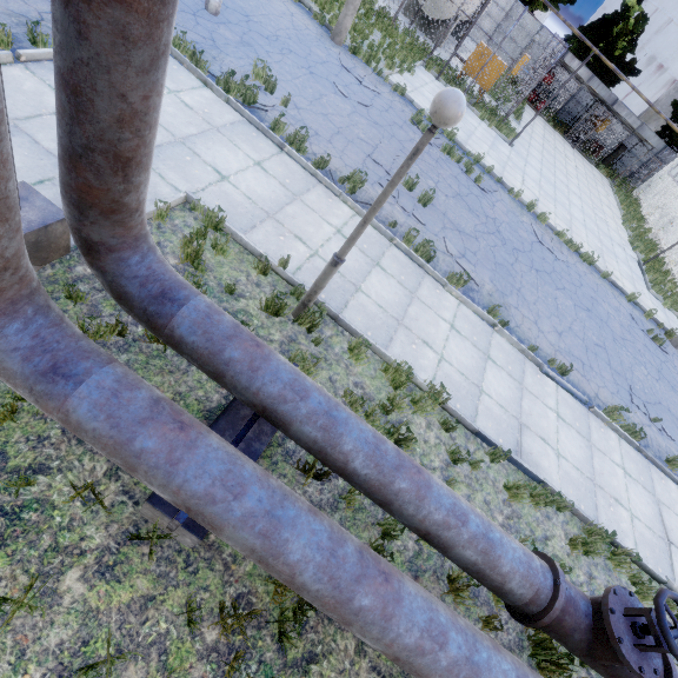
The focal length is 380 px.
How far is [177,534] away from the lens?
337 cm

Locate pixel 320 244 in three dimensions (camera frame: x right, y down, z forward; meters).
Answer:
(-0.33, -1.75, 6.98)

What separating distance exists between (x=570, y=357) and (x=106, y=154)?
34.7ft

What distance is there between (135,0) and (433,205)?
9493 mm

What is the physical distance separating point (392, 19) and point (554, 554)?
909 inches

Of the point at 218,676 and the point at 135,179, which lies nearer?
the point at 135,179

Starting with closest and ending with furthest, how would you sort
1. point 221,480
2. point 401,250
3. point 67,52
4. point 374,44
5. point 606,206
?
point 67,52 < point 221,480 < point 401,250 < point 374,44 < point 606,206

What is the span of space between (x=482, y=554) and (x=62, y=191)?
15.6ft

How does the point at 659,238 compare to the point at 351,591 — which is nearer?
the point at 351,591

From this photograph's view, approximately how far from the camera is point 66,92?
2249mm

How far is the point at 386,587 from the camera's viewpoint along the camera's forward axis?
2923 mm

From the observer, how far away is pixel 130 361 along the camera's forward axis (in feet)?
13.7

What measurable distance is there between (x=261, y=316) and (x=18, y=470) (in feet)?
10.1

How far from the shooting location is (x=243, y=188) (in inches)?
264

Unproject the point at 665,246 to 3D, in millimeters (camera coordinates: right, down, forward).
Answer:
(20376, -5755, 23313)

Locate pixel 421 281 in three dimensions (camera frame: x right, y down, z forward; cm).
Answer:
(178, -122, 804)

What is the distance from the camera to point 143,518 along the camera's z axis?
3.47 m

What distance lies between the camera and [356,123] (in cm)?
1075

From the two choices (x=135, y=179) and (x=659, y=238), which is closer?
(x=135, y=179)

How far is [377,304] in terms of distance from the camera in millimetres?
6870

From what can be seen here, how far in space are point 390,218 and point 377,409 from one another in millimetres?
5083

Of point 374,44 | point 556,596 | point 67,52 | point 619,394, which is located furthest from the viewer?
point 374,44

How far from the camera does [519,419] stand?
283 inches
